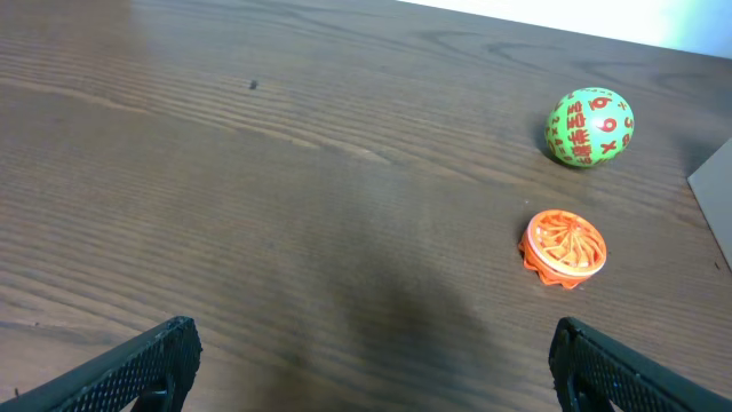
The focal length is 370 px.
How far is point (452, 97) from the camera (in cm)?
38.8
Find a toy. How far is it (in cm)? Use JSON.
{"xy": [563, 246], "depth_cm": 24.2}
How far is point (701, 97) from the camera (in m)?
0.433
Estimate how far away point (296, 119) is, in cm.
34.3
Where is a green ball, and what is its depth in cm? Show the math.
Location: (588, 129)
Edge pixels: (572, 92), (606, 161)
Span in pixels = √((606 - 572)² + (161 - 92)²) = 77 px
Actual span ≈ 6.2 cm
Distance = focal length × actual span / span in pixels = 370 × 6.2 / 77 = 29.8 cm
